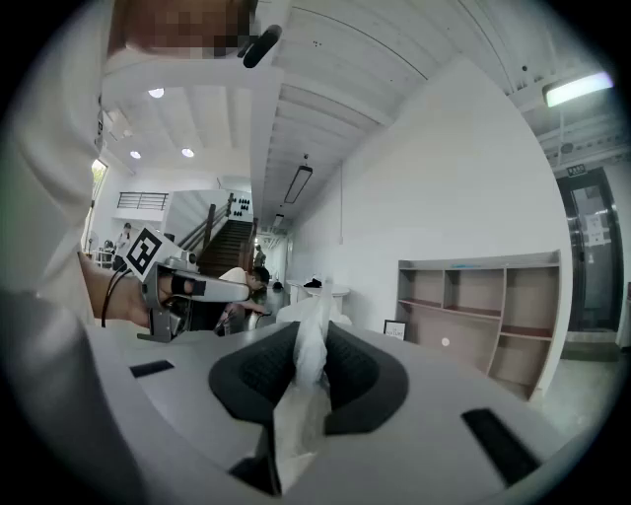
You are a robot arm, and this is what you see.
Prompt: What is the distance between the camera and the point at 412,300?
Response: around 0.86 meters

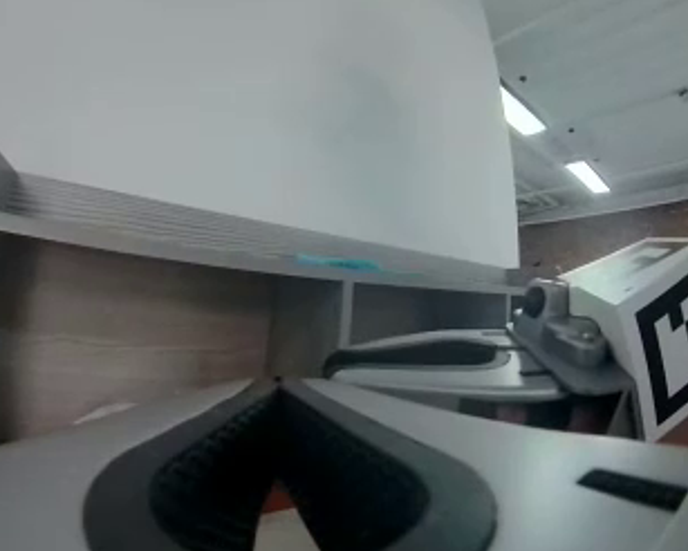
Prompt: What is the distance between the camera and the point at 496,41?
Response: around 1.78 meters

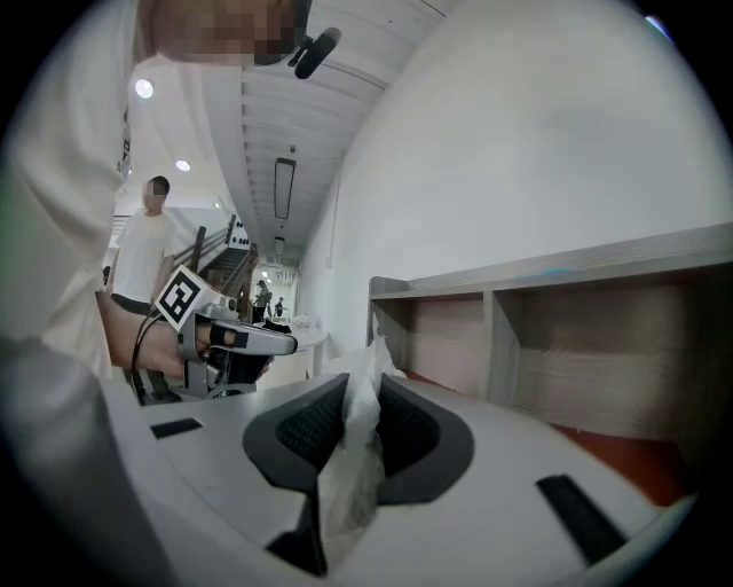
Prompt: What is the distance between the camera and the point at 227,258?
Response: around 4.27 meters

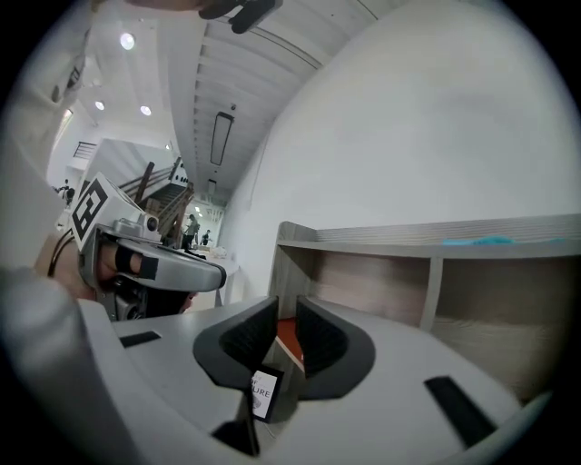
Prompt: What is the distance between the camera and the point at 215,139?
Response: around 1.50 meters

